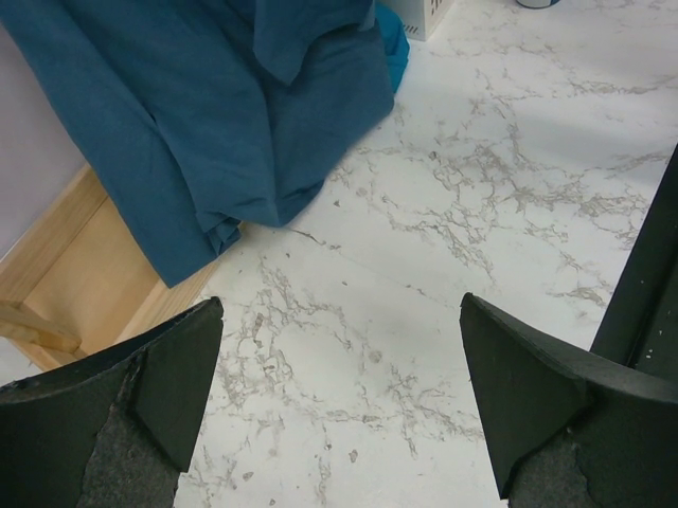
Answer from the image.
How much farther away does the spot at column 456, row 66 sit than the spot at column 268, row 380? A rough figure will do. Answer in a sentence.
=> Along the optical axis, the spot at column 456, row 66 is offset behind the spot at column 268, row 380 by 5 inches.
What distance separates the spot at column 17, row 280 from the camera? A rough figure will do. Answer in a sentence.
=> Looking through the camera, the spot at column 17, row 280 is about 21 inches away.
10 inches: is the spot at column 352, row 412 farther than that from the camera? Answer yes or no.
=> Yes
